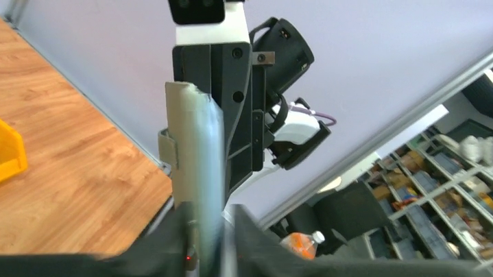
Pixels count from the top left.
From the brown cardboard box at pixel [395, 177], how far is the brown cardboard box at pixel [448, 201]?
~104.8 cm
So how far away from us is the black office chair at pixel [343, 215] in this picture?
~253.9 cm
